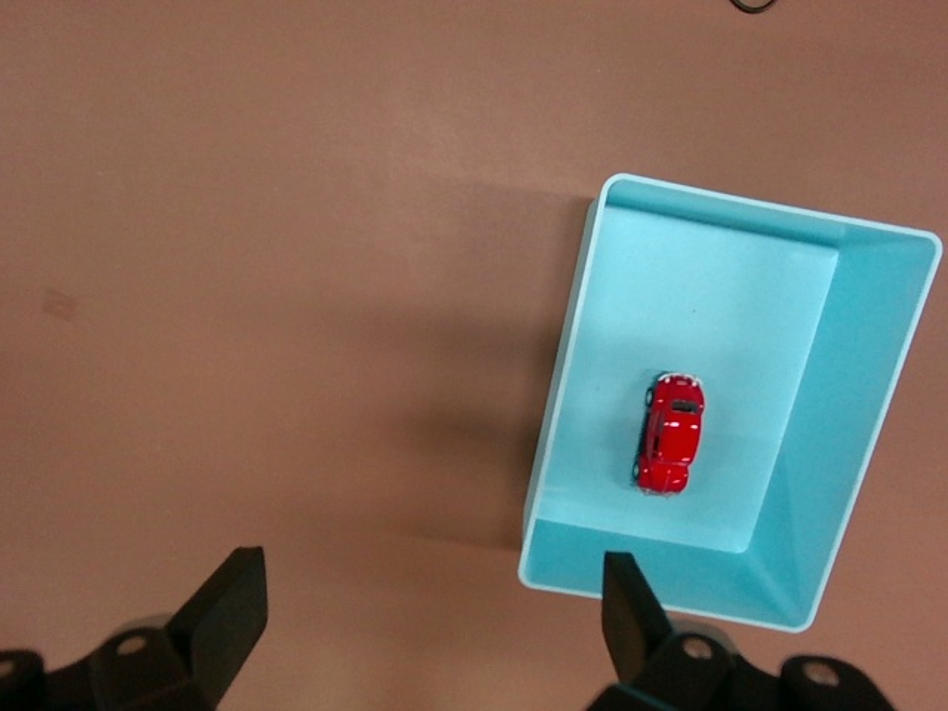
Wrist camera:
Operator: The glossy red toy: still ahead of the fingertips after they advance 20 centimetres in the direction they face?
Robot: Yes.
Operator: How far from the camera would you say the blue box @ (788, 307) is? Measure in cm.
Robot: 49.5 centimetres or so.
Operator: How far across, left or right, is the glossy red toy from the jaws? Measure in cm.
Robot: It's 17.7 centimetres right.
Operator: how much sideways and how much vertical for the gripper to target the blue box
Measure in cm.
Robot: 28.4 centimetres right and 6.5 centimetres up, then it's aligned.
